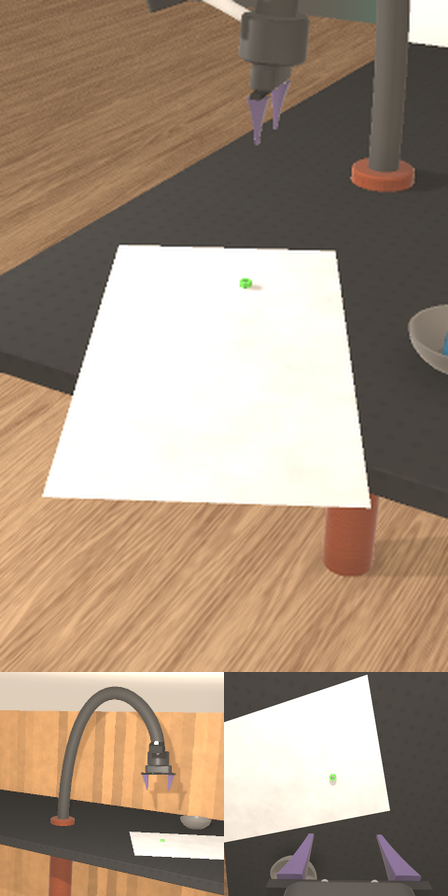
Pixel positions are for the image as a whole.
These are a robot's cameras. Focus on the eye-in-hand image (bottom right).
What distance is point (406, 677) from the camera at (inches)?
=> 9.6 inches
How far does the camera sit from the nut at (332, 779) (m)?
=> 0.312 meters
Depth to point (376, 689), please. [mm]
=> 253 millimeters
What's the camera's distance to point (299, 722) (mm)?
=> 281 millimeters
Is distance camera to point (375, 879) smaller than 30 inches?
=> yes
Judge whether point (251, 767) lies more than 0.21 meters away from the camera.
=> yes
